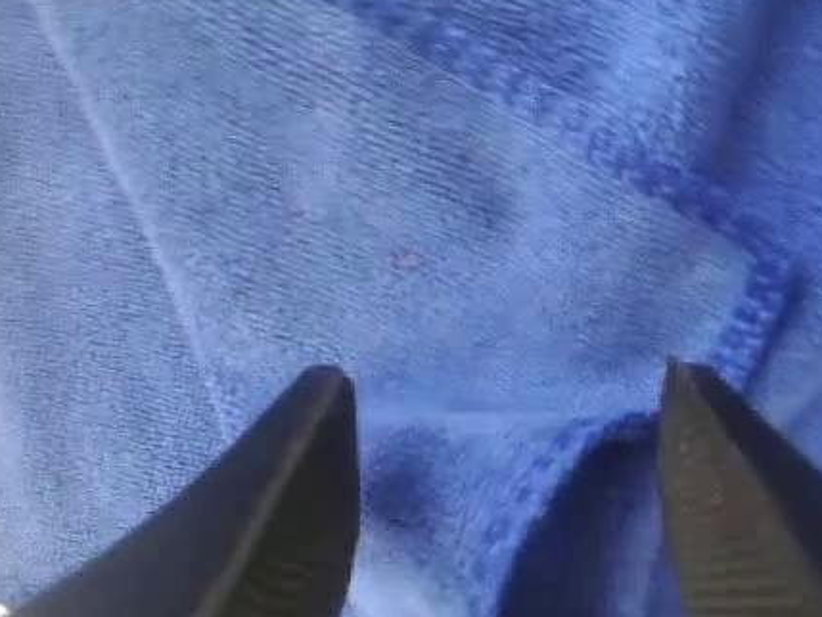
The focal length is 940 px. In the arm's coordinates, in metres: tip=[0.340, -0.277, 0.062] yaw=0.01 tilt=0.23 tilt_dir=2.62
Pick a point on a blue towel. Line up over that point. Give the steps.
Blue towel: at (472, 85)
Spot straight below the gripper: (532, 361)
Error right in the picture ≈ -0.010 m
Error up in the picture ≈ 0.042 m
Picture right, in the arm's axes = (cos(yaw), sin(yaw)) = (cos(0.01), sin(0.01)) = (1.000, 0.010)
Picture up, in the arm's axes = (-sin(yaw), cos(yaw)) = (-0.010, 1.000)
Move = error right × picture right + error up × picture up = -0.010 × (1.000, 0.010) + 0.042 × (-0.010, 1.000) = (-0.010, 0.042) m
Target = tip + move = (0.340, -0.277) + (-0.010, 0.042) = (0.330, -0.235) m
Distance to move = √((-0.010)² + 0.042²) = 0.043 m
Lined up already (within 0.02 m)? 0.043 ≥ 0.02, so no
